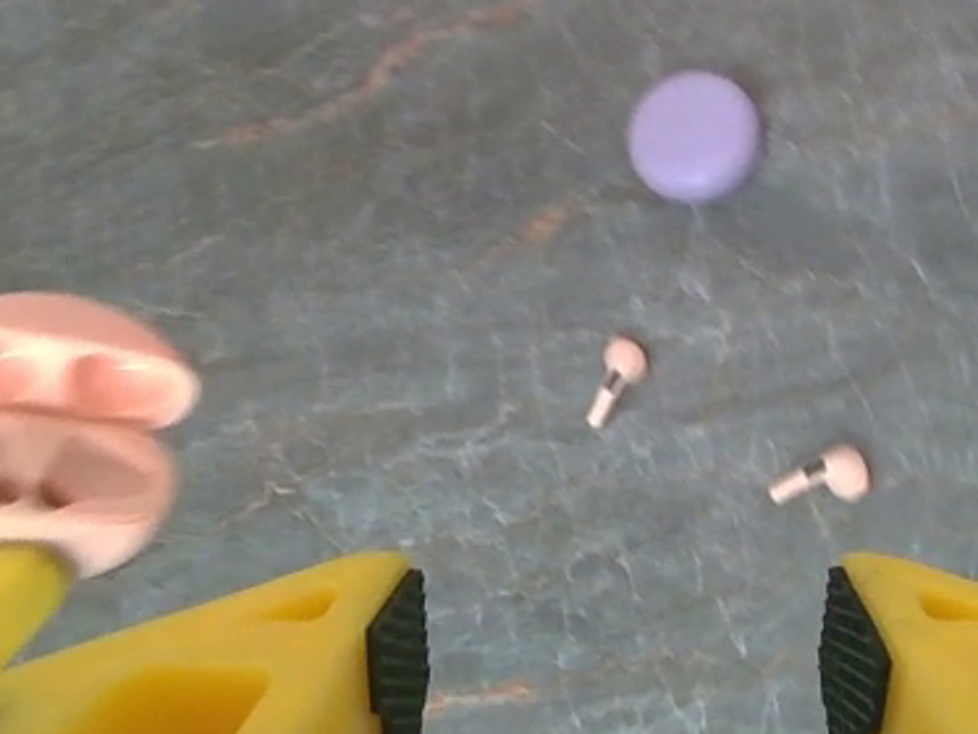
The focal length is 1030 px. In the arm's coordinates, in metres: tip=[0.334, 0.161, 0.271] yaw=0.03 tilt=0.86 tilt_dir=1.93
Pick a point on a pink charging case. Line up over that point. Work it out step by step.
Pink charging case: pixel (38, 394)
Spot straight below the gripper: (914, 585)
Gap right in the picture ~ -0.127 m
Gap up in the picture ~ 0.033 m
Picture right, in the arm's axes = (cos(yaw), sin(yaw)) = (cos(0.03), sin(0.03)) = (1.000, 0.030)
Picture up, in the arm's axes = (-sin(yaw), cos(yaw)) = (-0.030, 1.000)
Move = gap right * picture right + gap up * picture up = -0.127 * (1.000, 0.030) + 0.033 * (-0.030, 1.000) = (-0.128, 0.029) m
Goal = tip + move = (0.334, 0.161) + (-0.128, 0.029) = (0.206, 0.190) m
Distance to move = sqrt((-0.128)**2 + 0.029**2) = 0.131 m
Lined up before moving (within 0.02 m)? 0.131 >= 0.02, so no
